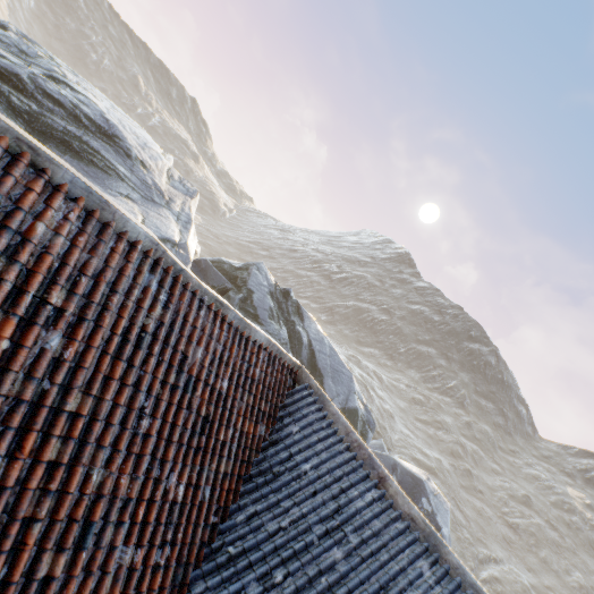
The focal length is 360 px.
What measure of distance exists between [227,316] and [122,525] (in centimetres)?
297

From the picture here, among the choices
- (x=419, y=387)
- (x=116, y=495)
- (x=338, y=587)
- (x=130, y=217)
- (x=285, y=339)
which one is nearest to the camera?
(x=116, y=495)

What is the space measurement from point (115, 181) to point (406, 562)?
18480 mm

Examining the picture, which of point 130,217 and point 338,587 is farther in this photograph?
point 338,587

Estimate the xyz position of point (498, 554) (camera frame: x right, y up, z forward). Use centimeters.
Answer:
(2364, -3036, 4137)

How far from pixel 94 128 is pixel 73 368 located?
18552 millimetres

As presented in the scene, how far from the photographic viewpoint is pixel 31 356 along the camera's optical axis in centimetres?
324

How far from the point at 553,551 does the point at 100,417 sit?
70.7 m

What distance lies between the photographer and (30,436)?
3.11 m

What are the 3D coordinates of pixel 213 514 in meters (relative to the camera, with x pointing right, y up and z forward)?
(-1.19, -3.12, 5.11)

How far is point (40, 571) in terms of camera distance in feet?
10.0

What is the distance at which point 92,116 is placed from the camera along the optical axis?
706 inches

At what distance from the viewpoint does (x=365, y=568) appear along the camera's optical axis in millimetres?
4948

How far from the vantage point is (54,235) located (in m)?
3.52

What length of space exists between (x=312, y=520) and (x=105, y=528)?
2.96 m

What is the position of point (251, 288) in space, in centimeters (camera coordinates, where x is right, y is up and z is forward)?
(-286, 48, 2275)

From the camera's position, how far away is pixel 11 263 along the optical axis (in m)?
3.16

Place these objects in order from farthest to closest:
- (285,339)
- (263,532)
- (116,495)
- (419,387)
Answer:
1. (419,387)
2. (285,339)
3. (263,532)
4. (116,495)

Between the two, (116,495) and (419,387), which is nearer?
(116,495)

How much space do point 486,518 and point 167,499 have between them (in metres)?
58.5

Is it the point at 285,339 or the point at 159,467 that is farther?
the point at 285,339

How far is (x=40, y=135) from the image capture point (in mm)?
15912

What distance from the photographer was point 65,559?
10.7ft
